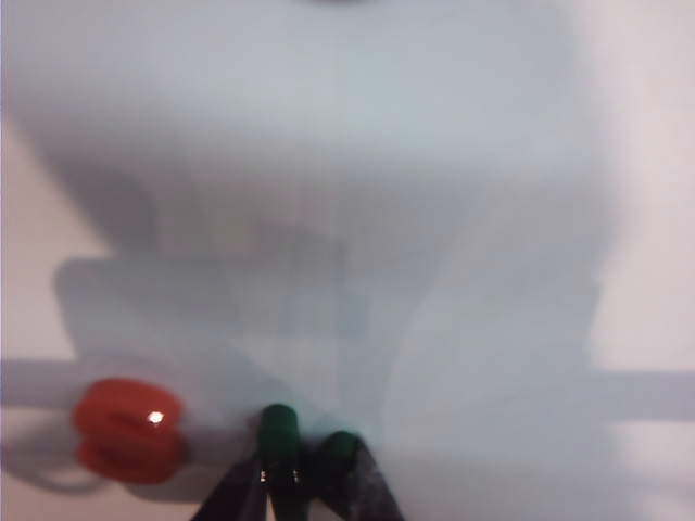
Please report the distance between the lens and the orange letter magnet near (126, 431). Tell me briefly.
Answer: The estimated depth of the orange letter magnet near (126, 431) from the camera is 9.3 cm.
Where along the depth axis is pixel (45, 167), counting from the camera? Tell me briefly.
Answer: In camera coordinates, pixel (45, 167) has a depth of 7.1 cm.
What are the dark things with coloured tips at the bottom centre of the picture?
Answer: They look like the green-tipped fingers of your gripper.
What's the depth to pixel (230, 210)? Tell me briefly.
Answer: The depth of pixel (230, 210) is 7.4 cm.
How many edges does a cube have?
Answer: Twelve edges
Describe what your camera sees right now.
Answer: A blurry, pale white or grey surface fills most of the view, with soft shadows across it. A small, shiny red-orange object is at the lower left. Two dark gripper fingers with green tips reach in from the bottom edge.
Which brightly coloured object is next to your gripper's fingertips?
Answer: The shiny red-orange one
